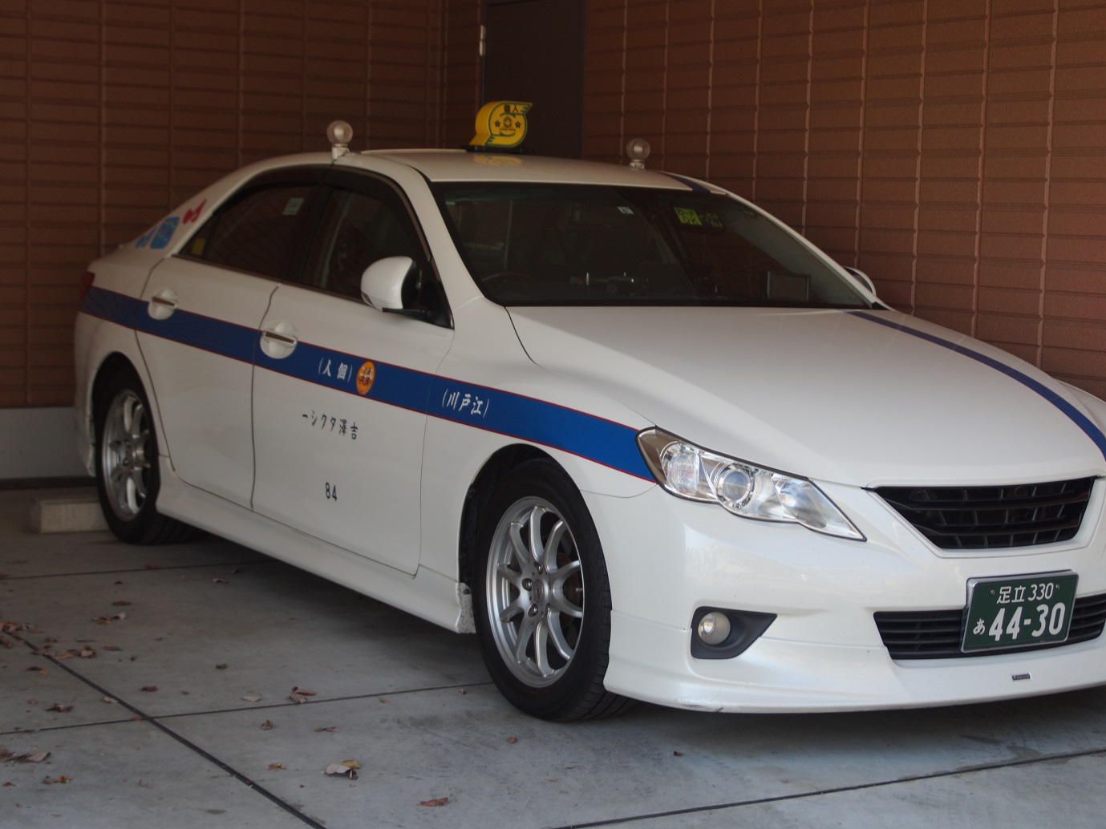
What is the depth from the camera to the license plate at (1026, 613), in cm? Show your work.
Edges: (966, 616), (1073, 608)
Actual span parallel to the image plane: about 24.6 cm
Span in the image = sqrt((1073 - 966)^2 + (616 - 608)^2) = 107 px
Focal length: about 1850 px
Depth = focal length * actual span / span in the image = 1850 * 24.6 / 107 = 425.3 cm
